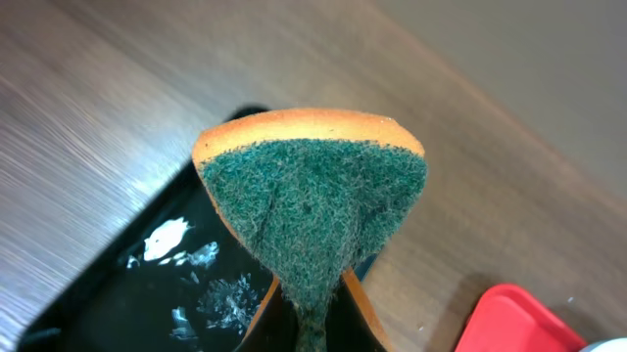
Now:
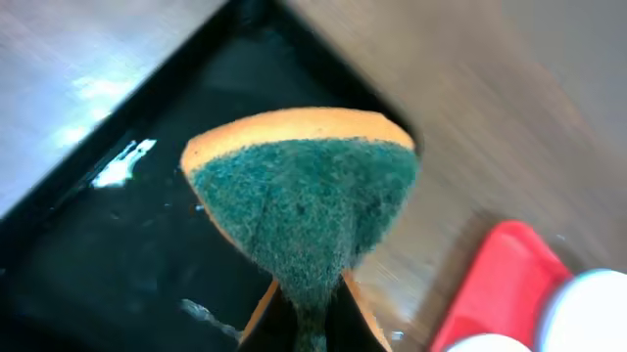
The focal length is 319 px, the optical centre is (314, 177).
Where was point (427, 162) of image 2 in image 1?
[414, 230]
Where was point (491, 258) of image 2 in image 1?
[487, 322]
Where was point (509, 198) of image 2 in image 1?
[504, 260]
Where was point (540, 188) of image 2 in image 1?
[539, 250]
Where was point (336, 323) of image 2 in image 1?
on the gripper
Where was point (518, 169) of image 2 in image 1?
[512, 232]
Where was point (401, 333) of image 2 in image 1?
out of view
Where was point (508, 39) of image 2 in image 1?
[491, 113]
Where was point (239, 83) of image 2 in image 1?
hidden
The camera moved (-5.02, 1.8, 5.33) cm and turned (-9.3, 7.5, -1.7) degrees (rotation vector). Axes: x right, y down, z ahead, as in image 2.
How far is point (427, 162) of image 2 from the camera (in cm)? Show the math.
Same point in image 1: (414, 230)
Lens distortion: small
Corrected for the turn = (414, 230) rotated by (9.3, -7.5, 1.7) degrees = (368, 179)
Parallax in x = 368 − 427 = -59 px
Pixels from centre = 368 − 314 = 54 px
Depth = (focal length × move right − pixels from centre × move ahead) ÷ parallax = (319 × (-5.02) − 54 × 5.33) ÷ (-59) = (-1601.38 − 287.82) ÷ (-59) = -1889.2 ÷ (-59) = 32.0 cm
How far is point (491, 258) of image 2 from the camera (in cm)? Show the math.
Same point in image 1: (487, 322)
Lens distortion: small
Corrected for the turn = (487, 322) rotated by (9.3, -7.5, 1.7) degrees = (425, 261)
Parallax in x = 425 − 491 = -66 px
Pixels from centre = 425 − 314 = 111 px
Depth = (focal length × move right − pixels from centre × move ahead) ÷ parallax = (319 × (-5.02) − 111 × 5.33) ÷ (-66) = (-1601.38 − 591.63) ÷ (-66) = -2193.01 ÷ (-66) = 33.2 cm
